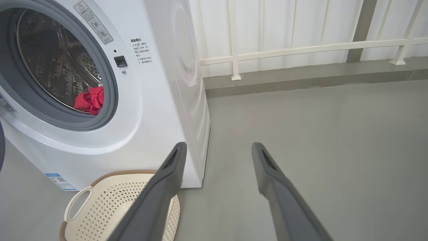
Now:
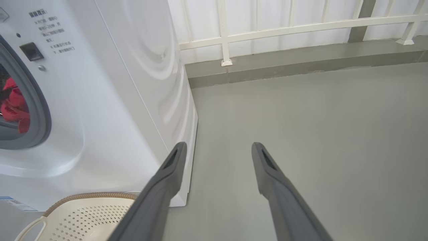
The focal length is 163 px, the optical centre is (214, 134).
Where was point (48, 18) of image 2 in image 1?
[141, 43]
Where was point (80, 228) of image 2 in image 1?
[114, 202]
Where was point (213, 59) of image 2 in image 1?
[224, 74]
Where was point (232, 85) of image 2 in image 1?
[240, 97]
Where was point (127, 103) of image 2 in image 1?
[174, 97]
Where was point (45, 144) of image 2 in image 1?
[105, 127]
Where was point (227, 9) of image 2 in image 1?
[238, 33]
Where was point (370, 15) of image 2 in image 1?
[365, 39]
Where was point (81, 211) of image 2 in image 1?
[118, 187]
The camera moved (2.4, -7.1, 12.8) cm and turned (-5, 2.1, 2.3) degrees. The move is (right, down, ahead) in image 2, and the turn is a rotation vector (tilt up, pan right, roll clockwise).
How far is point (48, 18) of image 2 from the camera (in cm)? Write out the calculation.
Same point in image 1: (141, 43)
Lens distortion: too large to triangulate
Depth ≈ 17.5 cm
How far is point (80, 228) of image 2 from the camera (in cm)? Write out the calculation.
Same point in image 1: (114, 202)
Lens distortion: too large to triangulate
Depth ≈ 48.8 cm
